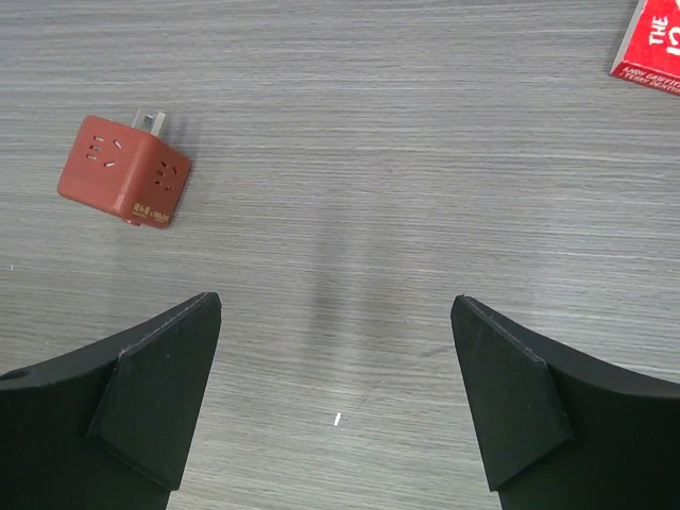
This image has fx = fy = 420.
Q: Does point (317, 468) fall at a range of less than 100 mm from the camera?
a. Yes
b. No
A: b.
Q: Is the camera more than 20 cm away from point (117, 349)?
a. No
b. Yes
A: a.
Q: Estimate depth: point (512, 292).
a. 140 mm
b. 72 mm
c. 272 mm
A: c.
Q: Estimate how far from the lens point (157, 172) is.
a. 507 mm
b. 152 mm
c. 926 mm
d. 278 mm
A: d.
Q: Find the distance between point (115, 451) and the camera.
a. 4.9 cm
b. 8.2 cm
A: b.
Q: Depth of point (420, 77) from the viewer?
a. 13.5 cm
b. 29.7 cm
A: b.
